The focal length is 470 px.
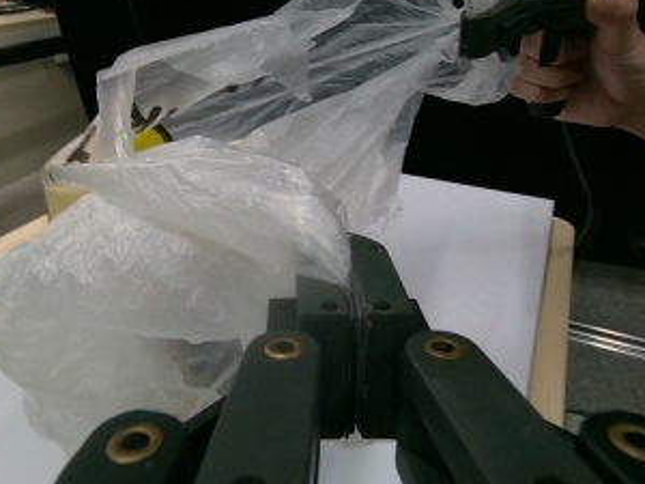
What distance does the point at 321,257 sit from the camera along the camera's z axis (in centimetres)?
10.7

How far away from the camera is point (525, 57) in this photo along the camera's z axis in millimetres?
339

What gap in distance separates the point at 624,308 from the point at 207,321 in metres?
1.66

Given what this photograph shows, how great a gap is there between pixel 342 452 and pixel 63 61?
6.315 ft

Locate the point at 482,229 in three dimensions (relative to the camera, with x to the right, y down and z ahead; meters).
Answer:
(0.172, -0.014, 0.516)

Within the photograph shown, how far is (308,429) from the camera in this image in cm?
5.5

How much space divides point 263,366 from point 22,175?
1964mm

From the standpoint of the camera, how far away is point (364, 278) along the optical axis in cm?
9.5

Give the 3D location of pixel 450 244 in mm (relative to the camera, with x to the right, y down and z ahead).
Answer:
(131, 2, 490)

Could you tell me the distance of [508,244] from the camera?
1.616ft

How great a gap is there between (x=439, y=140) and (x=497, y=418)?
142.2cm

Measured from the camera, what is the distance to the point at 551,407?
34.7 centimetres

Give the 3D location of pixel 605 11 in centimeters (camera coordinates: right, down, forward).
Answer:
(16.6, -13.5, 28.4)

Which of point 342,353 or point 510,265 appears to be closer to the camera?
point 342,353

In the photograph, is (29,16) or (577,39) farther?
(29,16)

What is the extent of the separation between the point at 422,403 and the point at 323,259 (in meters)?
0.05

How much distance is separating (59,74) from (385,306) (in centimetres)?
203.9

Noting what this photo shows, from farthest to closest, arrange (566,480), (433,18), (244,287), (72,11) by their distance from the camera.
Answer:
1. (72,11)
2. (433,18)
3. (244,287)
4. (566,480)

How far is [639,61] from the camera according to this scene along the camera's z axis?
0.32 metres

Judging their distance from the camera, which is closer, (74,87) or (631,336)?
(631,336)

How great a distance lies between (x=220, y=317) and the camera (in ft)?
0.46

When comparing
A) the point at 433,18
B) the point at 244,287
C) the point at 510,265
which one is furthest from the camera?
the point at 510,265

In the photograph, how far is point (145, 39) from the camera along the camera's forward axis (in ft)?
4.82
